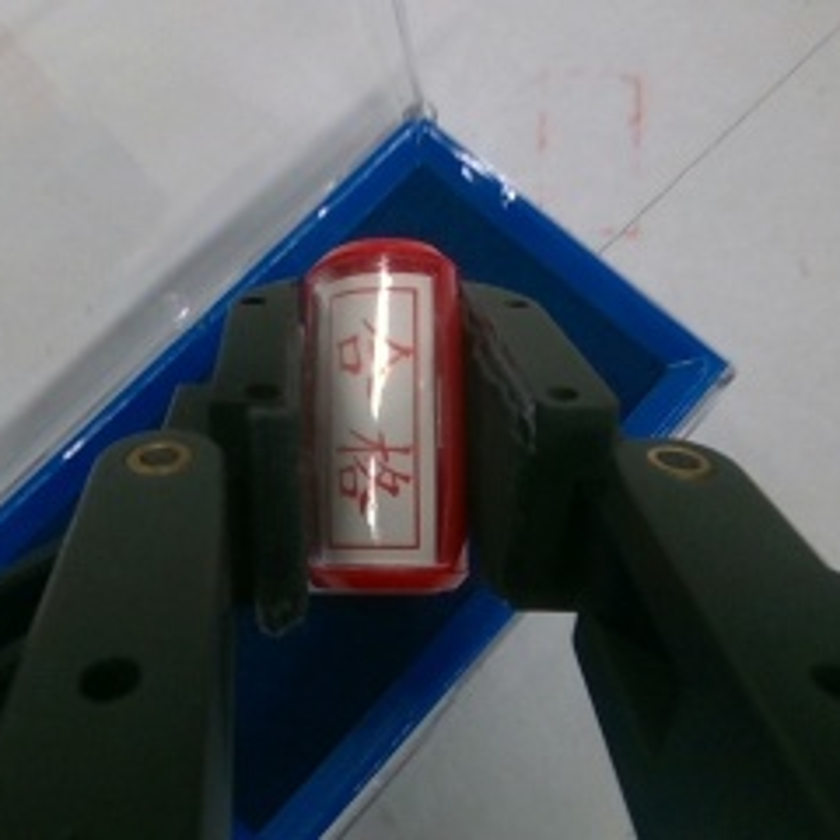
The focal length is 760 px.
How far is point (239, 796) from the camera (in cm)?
13.3
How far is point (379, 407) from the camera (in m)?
0.101
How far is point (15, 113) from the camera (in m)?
0.180
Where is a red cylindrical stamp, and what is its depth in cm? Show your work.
Pixel: (383, 418)
Edges: (385, 239), (385, 589)
Apparent span = 589 - 239 = 350 px
Real span: about 4.8 cm
Depth = focal length * real span / apparent span = 760 * 4.8 / 350 = 10.4 cm
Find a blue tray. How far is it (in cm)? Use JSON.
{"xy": [344, 684], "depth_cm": 13.7}
